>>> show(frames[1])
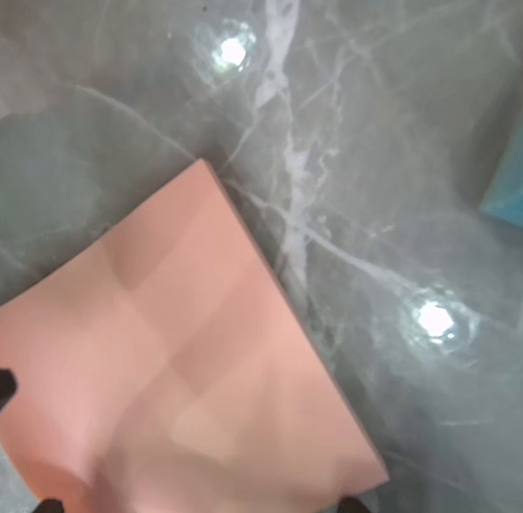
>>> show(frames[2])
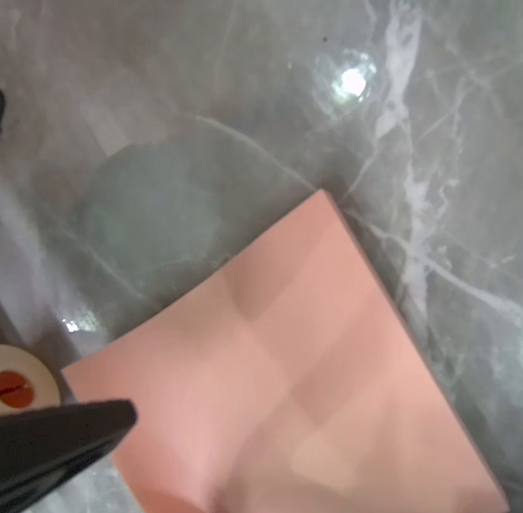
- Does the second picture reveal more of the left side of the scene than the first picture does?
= yes
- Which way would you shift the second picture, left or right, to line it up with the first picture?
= left
